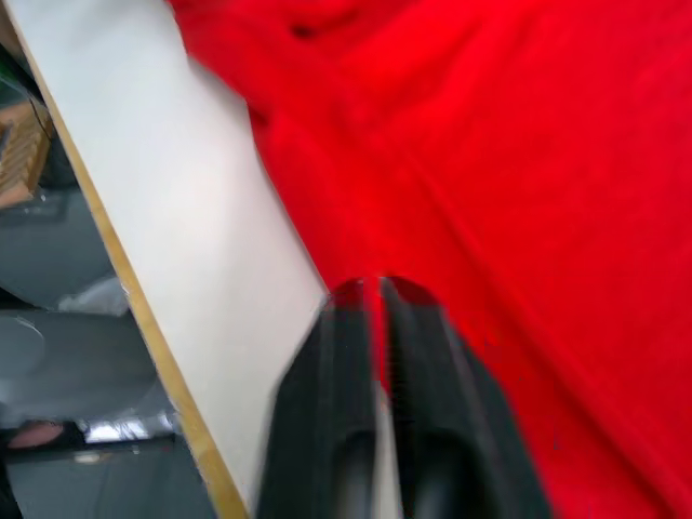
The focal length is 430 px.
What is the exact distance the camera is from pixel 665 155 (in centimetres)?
14.8

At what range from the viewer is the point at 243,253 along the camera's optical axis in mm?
165

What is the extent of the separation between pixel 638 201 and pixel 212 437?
0.525 feet

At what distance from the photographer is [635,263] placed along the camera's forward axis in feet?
0.425

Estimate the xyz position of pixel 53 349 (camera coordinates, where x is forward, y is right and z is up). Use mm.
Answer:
(318, -223, -71)

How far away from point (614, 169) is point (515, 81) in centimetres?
6.3

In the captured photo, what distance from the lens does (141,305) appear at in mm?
162

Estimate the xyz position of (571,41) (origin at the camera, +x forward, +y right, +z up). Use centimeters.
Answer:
(18.8, 10.2, 9.7)

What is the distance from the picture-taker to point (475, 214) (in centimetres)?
15.5

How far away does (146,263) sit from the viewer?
0.172 meters

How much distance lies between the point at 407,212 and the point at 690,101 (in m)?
0.115

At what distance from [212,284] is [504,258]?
0.106 m

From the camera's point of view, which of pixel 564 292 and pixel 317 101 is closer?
pixel 564 292

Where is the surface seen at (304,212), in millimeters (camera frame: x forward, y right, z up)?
(162, -16, 17)

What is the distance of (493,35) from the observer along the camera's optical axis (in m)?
0.203

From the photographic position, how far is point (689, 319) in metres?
0.117

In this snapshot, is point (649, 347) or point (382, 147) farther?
point (382, 147)

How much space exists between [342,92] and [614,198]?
120mm

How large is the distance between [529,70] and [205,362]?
7.16 inches

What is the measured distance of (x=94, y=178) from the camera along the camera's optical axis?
0.675 ft
